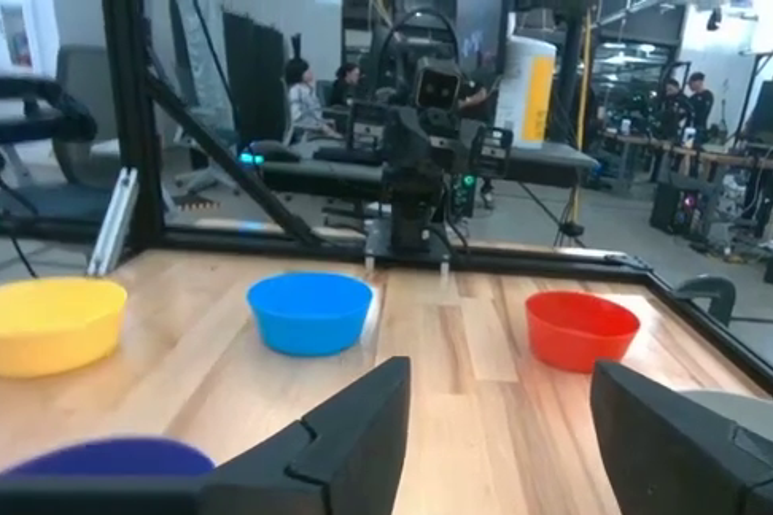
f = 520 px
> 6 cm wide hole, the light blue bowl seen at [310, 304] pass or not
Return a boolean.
False
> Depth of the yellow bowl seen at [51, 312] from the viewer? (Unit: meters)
The camera is 0.469 m from the yellow bowl seen at [51, 312].
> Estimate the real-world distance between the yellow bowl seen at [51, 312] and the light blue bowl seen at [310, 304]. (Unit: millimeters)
Estimated: 231 mm.
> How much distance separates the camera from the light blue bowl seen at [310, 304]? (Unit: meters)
I'd say 0.554 m.
